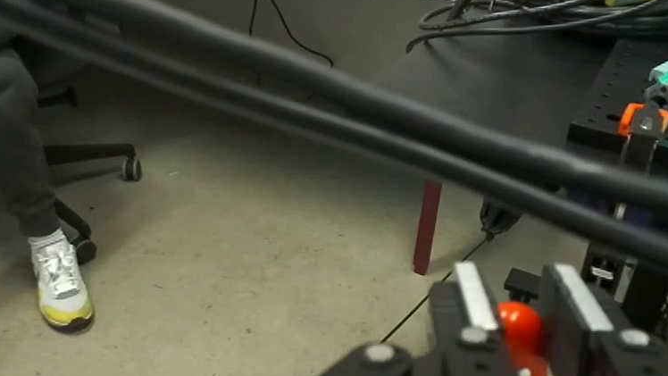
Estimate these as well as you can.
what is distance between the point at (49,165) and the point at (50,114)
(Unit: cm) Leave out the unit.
57.2
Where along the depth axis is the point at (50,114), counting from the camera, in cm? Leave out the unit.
249.3
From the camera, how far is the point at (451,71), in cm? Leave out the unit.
55.0
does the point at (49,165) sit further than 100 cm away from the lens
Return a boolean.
True
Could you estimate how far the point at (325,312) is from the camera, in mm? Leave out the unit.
1584
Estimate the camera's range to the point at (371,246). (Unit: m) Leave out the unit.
1.825
